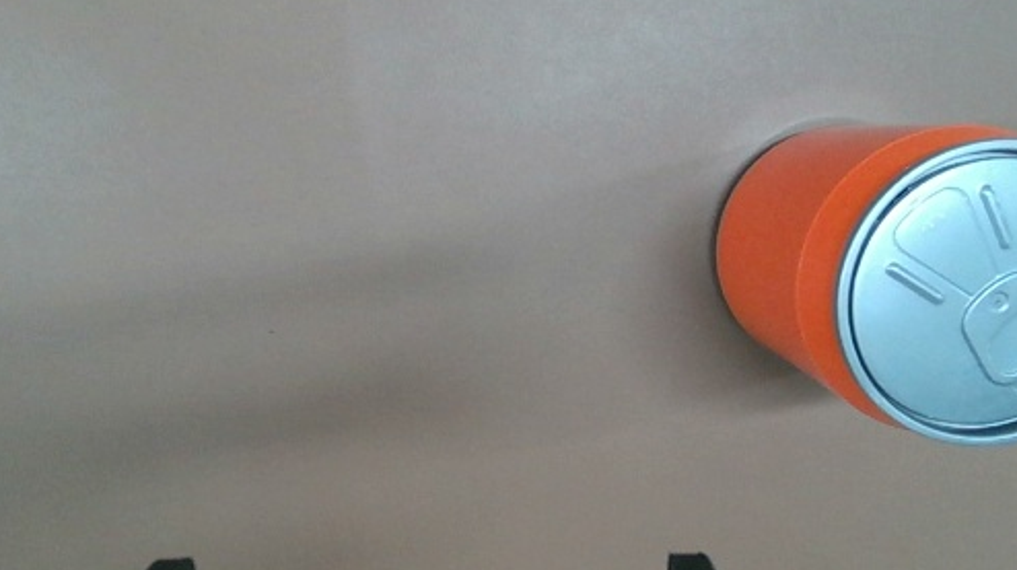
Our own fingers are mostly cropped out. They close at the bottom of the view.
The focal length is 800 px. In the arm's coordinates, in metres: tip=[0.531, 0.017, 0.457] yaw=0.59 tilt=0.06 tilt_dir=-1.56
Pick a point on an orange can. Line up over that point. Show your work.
Orange can: at (941, 272)
Where the gripper would land: (485, 256)
Offset right in the picture ~ 0.248 m
Offset up in the picture ~ 0.017 m (as if seen from straight overhead; perspective puts the point's pixel below the landing spot)
Picture right, in the arm's axes = (cos(yaw), sin(yaw)) = (cos(0.59), sin(0.59)) = (0.831, 0.556)
Picture up, in the arm's axes = (-sin(yaw), cos(yaw)) = (-0.556, 0.831)
Move = offset right * picture right + offset up * picture up = 0.248 * (0.831, 0.556) + 0.017 * (-0.556, 0.831) = (0.197, 0.152) m
Goal = tip + move = (0.531, 0.017) + (0.197, 0.152) = (0.728, 0.169) m
Distance to move = sqrt(0.197**2 + 0.152**2) = 0.249 m
Lined up to begin with (within 0.02 m)? 0.249 >= 0.02, so no
